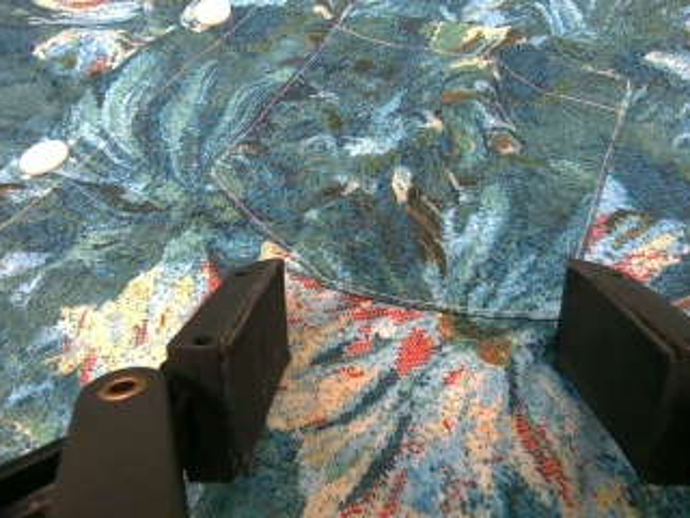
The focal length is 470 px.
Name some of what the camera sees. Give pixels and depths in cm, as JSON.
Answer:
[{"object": "chest pocket", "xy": [443, 182], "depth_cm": 14.5}]

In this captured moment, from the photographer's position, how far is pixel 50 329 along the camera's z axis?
136 mm

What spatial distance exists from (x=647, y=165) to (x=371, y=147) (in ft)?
0.297

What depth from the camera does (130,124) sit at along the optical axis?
0.186 metres

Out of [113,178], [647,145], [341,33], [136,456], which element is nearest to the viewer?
[136,456]

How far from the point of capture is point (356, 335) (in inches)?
4.47

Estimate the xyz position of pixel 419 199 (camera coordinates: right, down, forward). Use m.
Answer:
(0.023, -0.018, 0.142)

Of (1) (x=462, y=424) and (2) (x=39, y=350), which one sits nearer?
(1) (x=462, y=424)

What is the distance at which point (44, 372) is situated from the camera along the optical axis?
130 millimetres

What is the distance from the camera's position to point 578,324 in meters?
0.088

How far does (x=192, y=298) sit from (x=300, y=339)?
35mm

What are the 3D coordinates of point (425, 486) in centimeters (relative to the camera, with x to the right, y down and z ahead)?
(1.6, 4.4, 8.9)

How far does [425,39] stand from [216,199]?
10.8cm

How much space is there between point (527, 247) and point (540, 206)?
18 millimetres

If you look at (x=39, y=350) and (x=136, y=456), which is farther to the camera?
(x=39, y=350)

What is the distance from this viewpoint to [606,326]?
0.079 metres

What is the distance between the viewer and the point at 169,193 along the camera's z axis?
0.547 feet

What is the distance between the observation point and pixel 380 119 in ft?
0.556
